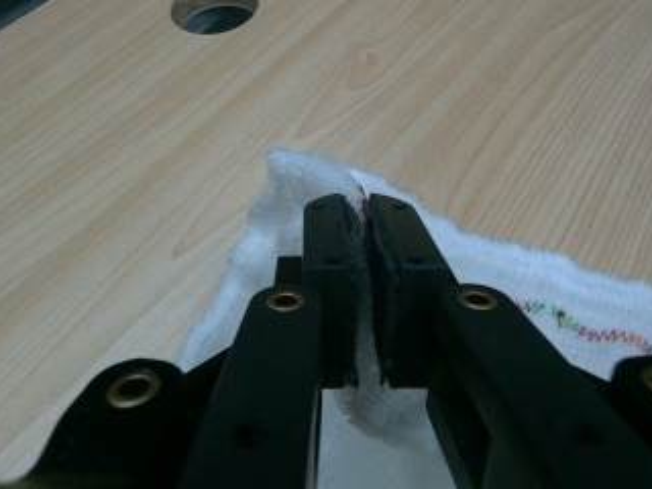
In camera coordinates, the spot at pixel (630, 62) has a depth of 22.0cm.
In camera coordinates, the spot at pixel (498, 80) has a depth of 21.6cm.
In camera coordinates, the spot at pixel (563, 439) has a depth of 5.0cm.
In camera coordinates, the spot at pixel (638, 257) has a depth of 16.9cm.
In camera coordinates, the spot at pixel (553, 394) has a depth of 5.7cm.
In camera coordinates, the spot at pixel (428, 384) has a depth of 8.6cm.
